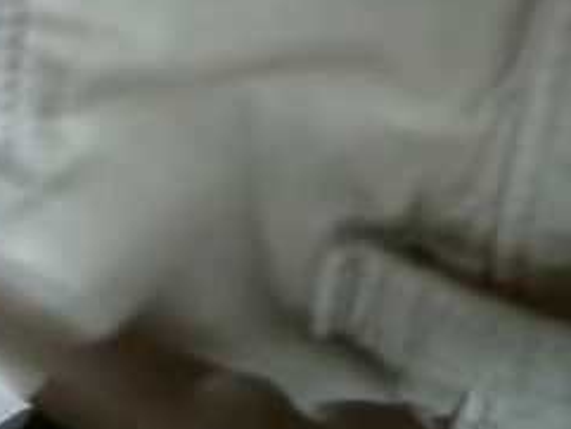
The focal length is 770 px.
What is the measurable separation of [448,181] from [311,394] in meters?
0.047

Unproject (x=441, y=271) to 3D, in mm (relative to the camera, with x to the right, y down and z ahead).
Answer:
(22, 8, 105)

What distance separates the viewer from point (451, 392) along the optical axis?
112mm

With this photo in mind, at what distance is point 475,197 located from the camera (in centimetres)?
9.9

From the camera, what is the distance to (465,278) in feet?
0.342

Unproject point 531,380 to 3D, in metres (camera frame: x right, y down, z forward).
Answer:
(0.034, 0.022, 0.104)

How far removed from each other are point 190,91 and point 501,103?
0.046 m

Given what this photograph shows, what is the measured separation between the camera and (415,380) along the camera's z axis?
0.115m

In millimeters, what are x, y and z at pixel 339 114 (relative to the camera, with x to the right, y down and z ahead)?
(8, -14, 104)

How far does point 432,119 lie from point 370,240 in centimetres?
2.1

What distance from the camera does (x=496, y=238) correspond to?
3.91 inches

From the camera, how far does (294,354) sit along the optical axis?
0.411 ft

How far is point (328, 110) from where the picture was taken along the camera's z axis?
104 mm

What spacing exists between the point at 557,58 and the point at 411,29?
18 millimetres

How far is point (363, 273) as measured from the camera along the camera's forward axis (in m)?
0.111

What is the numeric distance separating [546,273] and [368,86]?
3.4cm

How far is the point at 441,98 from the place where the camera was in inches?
3.74
